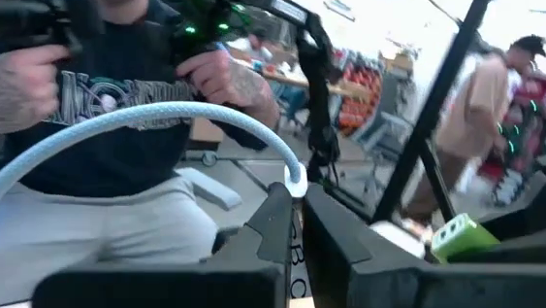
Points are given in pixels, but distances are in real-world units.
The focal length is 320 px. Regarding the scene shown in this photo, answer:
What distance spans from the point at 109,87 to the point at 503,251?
595mm

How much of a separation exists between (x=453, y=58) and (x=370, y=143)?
286.4 centimetres

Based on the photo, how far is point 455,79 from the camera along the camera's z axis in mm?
652

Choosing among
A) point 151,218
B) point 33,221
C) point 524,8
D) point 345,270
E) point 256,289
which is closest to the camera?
point 256,289

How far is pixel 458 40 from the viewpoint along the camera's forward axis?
2.075 feet

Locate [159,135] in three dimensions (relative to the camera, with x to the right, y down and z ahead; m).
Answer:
(-0.238, -0.039, 0.653)

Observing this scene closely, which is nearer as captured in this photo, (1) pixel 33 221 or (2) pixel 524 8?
(1) pixel 33 221

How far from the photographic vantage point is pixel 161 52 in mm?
585

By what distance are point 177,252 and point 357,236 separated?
722mm

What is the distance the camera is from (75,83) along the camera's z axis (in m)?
0.530

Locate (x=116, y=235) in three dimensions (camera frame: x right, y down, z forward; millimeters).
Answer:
(-332, 173, 662)

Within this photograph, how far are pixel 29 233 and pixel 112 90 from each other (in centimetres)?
31.0

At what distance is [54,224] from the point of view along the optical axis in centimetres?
60.8

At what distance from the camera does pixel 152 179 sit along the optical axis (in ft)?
2.357

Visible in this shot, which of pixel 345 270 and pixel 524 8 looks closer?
pixel 345 270

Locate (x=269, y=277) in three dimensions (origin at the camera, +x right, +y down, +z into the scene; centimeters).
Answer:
(0.0, 1.4, 3.5)

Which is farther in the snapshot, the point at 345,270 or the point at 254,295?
the point at 345,270

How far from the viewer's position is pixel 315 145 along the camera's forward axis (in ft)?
2.864

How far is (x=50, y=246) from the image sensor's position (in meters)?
0.580

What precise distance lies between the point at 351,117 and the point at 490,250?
3.984m

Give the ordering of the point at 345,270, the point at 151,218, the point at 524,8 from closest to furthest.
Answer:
the point at 345,270
the point at 151,218
the point at 524,8

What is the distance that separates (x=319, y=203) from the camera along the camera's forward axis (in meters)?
0.088

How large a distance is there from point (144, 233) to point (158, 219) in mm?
44
